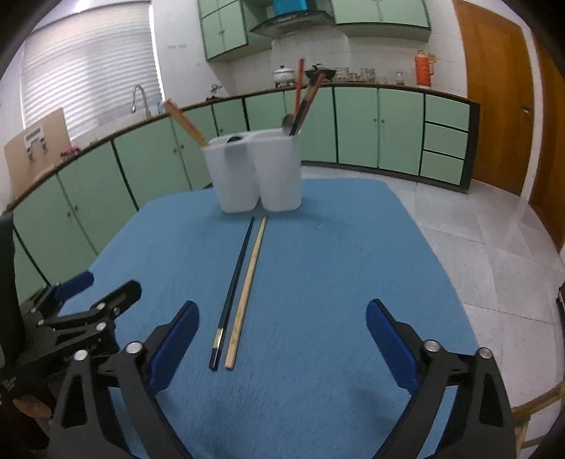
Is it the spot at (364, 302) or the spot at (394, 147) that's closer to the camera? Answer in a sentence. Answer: Pretty sure it's the spot at (364, 302).
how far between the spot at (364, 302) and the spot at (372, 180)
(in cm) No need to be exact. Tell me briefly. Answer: ~31 centimetres
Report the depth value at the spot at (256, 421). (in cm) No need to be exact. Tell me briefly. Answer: Roughly 12 centimetres from the viewpoint.
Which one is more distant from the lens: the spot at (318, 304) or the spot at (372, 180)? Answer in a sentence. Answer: My answer is the spot at (372, 180).
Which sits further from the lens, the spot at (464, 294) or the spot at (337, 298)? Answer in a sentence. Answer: I think the spot at (464, 294).
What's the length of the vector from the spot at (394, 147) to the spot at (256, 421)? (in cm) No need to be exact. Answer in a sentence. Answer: It's about 184 centimetres.
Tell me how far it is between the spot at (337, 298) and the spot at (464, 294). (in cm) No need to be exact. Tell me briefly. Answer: Estimated: 88 centimetres.
